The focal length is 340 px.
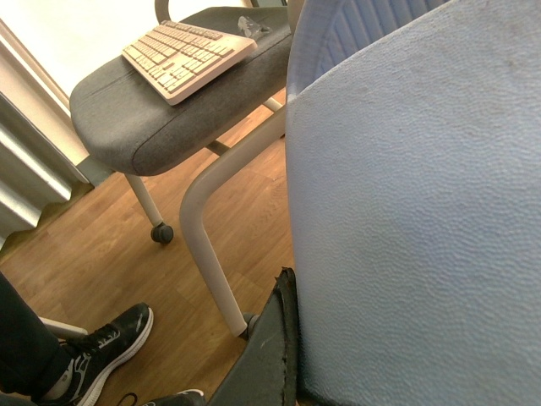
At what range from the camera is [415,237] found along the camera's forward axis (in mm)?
61

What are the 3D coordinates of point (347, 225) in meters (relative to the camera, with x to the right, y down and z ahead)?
(0.016, 0.004, 0.069)

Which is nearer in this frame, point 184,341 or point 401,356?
point 401,356

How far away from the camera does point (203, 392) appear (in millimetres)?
631

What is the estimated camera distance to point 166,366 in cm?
69.8

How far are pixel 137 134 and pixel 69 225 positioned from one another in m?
1.002

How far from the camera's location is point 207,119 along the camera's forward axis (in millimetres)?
413

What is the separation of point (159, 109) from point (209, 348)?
19.26 inches

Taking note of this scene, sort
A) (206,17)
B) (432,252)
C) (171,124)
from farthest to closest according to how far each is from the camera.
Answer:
(206,17) > (171,124) > (432,252)

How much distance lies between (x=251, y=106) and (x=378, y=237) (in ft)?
1.297

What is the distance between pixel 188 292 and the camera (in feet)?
2.631

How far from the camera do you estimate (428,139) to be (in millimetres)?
60

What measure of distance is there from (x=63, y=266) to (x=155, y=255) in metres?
0.359

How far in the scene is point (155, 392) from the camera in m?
0.670

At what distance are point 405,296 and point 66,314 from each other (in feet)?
3.417

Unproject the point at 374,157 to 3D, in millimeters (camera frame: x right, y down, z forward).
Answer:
(20, -10, 65)

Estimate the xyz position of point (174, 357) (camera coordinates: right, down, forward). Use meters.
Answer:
(-0.201, 0.315, 0.705)

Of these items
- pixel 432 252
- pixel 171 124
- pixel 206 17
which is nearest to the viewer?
pixel 432 252

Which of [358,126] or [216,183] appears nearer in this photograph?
[358,126]

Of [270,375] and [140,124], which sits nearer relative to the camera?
[270,375]

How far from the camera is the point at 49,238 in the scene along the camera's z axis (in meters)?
1.210

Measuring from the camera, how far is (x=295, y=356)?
0.067 m

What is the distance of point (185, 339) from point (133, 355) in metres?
0.124
